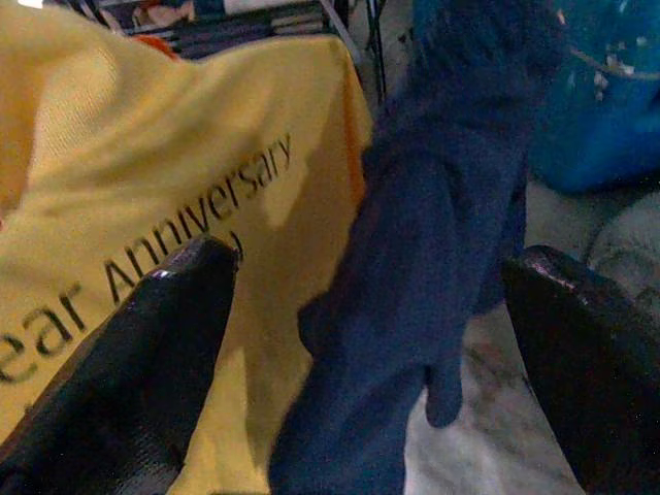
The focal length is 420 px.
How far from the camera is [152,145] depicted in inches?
7.74

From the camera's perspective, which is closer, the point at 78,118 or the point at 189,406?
the point at 189,406

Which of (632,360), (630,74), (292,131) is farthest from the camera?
(630,74)

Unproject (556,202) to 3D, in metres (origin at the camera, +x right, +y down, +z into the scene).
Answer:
(0.309, -0.055, 0.569)

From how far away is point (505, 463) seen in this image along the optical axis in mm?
743

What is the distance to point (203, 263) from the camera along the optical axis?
0.273 feet

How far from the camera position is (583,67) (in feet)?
1.506

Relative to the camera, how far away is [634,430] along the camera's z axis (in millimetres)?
61

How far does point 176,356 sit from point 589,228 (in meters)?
0.599

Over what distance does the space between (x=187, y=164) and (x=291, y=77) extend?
111 millimetres

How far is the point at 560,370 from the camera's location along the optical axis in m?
0.078

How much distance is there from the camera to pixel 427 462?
76.5 centimetres

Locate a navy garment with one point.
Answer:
[433, 279]

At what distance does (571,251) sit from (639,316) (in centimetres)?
54.1

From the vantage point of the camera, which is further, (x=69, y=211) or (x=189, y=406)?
(x=69, y=211)

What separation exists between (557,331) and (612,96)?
1.550ft

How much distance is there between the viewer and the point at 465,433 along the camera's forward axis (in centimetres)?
78.2

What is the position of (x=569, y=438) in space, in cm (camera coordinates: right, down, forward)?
(4.3, 3.5, 7.5)
